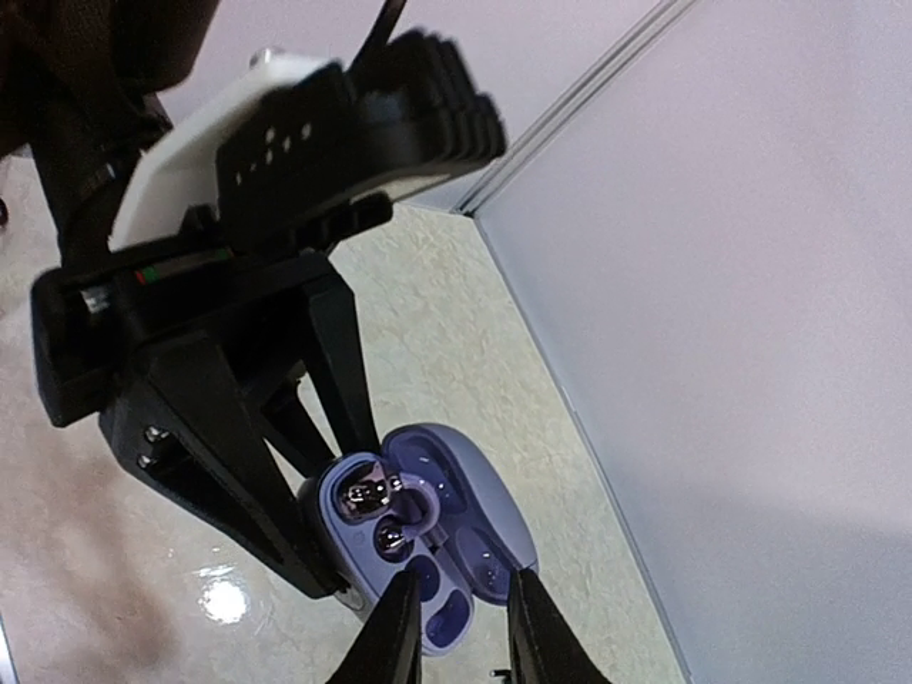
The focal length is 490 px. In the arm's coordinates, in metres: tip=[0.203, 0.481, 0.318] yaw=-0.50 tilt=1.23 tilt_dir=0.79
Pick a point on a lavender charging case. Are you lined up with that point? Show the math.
Lavender charging case: at (466, 556)
Going straight down, the gripper lands at: (214, 634)
Error right in the picture ≈ 0.017 m
Error up in the picture ≈ 0.015 m
Picture right, in the arm's axes = (cos(yaw), sin(yaw)) = (cos(-0.50), sin(-0.50)) = (0.878, -0.479)
Picture up, in the arm's axes = (-sin(yaw), cos(yaw)) = (0.479, 0.878)
Move = error right × picture right + error up × picture up = 0.017 × (0.878, -0.479) + 0.015 × (0.479, 0.878) = (0.022, 0.005) m
Goal = tip + move = (0.203, 0.481) + (0.022, 0.005) = (0.225, 0.486) m
Distance to move = √(0.022² + 0.005²) = 0.023 m
Lined up (within 0.02 m)? 0.023 ≥ 0.02, so no
